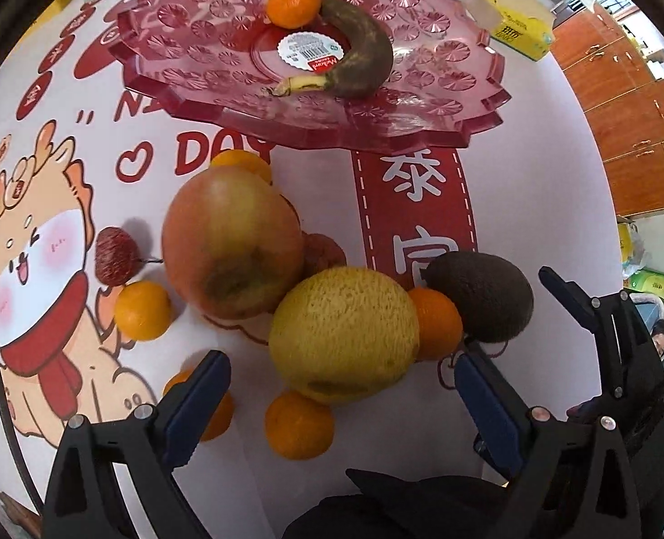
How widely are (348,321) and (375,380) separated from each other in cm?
2.6

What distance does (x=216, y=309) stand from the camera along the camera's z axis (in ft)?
0.364

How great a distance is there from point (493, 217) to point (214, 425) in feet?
0.826

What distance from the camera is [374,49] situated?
5.96 inches

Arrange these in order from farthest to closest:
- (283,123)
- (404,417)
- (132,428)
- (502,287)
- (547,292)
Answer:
(547,292) > (404,417) > (502,287) > (283,123) > (132,428)

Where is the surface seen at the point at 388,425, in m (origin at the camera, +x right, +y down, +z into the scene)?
(0.039, 0.109, 0.170)

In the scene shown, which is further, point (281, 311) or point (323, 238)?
point (323, 238)

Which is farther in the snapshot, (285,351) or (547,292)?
(547,292)

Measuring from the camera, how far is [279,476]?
148mm

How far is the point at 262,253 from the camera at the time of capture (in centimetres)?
9.8

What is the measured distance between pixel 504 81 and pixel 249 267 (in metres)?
0.370

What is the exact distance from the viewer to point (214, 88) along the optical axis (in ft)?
0.383

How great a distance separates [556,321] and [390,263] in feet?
0.720

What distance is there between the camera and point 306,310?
4.04 inches

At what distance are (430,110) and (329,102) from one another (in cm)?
6.3

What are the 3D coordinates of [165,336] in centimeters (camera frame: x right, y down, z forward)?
(-9.9, 3.9, 14.0)

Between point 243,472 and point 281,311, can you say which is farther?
point 243,472

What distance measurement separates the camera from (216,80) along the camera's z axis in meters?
0.129

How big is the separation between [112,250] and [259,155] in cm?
10.5

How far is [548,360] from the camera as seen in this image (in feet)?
0.721

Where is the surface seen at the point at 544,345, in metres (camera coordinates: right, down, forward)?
(0.220, 0.078, 0.218)

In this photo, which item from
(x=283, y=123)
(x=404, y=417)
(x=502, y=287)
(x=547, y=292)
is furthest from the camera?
(x=547, y=292)

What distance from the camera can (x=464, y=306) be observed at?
14.8cm
